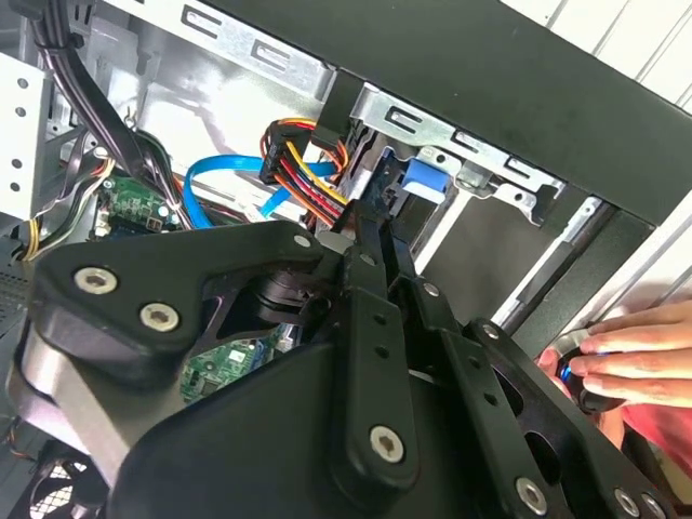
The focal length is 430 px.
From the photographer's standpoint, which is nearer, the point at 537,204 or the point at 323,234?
the point at 323,234

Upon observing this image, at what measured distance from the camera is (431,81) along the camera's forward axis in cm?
13.3

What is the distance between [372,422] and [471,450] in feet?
0.07

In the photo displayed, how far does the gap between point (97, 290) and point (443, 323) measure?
0.08m

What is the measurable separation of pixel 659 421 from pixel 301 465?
2.353 ft

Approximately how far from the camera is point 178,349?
2.62 inches

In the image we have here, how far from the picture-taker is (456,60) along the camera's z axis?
0.13 metres

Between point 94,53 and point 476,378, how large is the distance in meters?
0.26

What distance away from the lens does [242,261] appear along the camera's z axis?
92 millimetres

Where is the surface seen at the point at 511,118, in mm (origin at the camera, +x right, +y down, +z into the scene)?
(55, -45, 139)

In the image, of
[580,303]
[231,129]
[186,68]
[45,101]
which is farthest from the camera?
[231,129]

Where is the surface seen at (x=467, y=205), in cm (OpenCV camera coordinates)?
(8.8, -3.7, 30.4)

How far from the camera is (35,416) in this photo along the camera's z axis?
0.07 metres

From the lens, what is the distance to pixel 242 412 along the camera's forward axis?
0.214ft

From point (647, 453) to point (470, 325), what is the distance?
914mm

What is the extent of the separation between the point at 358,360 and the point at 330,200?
11.1cm

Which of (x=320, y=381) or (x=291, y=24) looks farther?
(x=291, y=24)

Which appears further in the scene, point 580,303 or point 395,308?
point 580,303

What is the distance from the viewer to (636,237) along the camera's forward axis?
16.0 cm

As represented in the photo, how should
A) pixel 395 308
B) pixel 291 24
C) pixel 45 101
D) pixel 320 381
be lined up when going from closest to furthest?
1. pixel 320 381
2. pixel 395 308
3. pixel 291 24
4. pixel 45 101

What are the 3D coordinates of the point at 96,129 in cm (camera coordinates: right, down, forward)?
(-10.8, -5.6, 18.6)

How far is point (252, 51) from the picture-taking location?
132mm

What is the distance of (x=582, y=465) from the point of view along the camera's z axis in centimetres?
8.5
